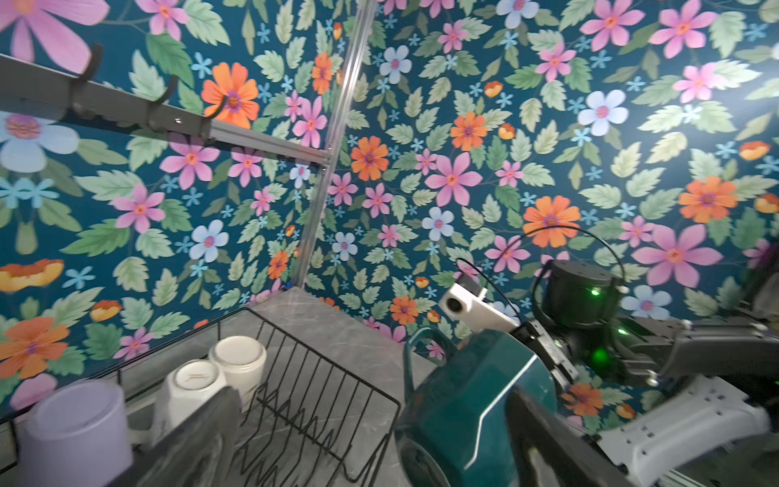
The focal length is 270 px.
Question: To reach the dark green mug seen at <452, 442> starting at the lilac tumbler seen at <74, 442>, which would be the wrong way to move in the image, left or right?
Answer: Left

Question: If a divider were set up midway between the dark green mug seen at <452, 442> and the white mug seen at <239, 354>, which compartment would the dark green mug seen at <452, 442> end up in, from the camera's view: left or right?
Answer: Right

Question: Putting the lilac tumbler seen at <74, 442> and the white mug seen at <239, 354> in a lunchbox without changing their sideways order in the image, on which side does the lilac tumbler seen at <74, 442> end up: left or right?
Answer: Left

Question: If you ran a tape measure from the lens to each object, which of the white mug seen at <239, 354> or the dark green mug seen at <452, 442> would give the larger reading?
Answer: The white mug

